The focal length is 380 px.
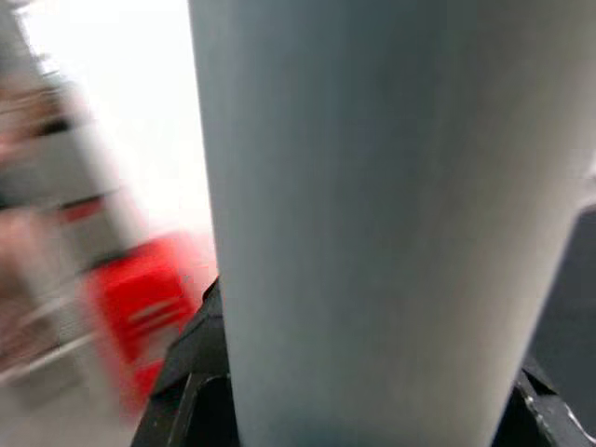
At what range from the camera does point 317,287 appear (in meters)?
0.048

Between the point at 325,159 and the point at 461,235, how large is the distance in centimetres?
1.7

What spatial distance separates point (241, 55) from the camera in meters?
0.041

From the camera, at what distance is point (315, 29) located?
3.6 centimetres

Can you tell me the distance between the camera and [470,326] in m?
0.048

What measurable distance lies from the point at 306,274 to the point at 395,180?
0.053 feet

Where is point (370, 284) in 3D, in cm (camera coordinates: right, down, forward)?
(0.9, 0.8, 4.6)

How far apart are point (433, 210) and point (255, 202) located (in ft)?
0.068

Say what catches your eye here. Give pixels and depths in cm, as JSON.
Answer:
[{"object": "leg", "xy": [372, 224], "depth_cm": 4.2}]

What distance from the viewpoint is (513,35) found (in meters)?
0.035

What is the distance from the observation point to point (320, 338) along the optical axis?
51 mm

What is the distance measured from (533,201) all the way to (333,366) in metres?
0.033

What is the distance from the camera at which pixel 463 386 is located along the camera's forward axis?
5.5 cm

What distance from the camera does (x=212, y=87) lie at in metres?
0.046

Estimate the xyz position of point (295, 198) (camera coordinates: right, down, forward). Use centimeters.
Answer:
(0.0, -0.3, 4.4)
